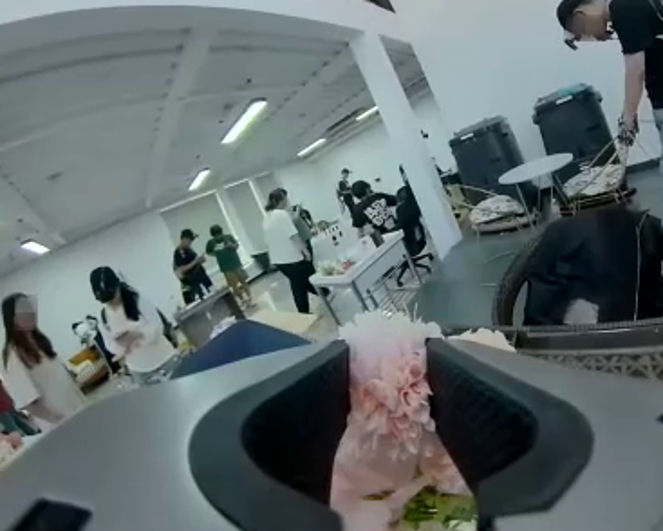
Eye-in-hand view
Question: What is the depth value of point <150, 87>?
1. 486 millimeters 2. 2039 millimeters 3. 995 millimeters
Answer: 2.

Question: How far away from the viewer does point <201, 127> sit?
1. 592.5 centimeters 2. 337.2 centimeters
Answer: 2.

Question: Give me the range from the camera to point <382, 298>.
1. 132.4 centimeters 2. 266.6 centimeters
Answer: 2.

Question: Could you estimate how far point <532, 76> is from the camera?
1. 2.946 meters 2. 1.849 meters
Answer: 2.

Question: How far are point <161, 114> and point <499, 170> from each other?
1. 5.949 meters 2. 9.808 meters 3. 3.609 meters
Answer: 3.

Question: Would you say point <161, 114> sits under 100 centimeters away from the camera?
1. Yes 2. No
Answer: 2.

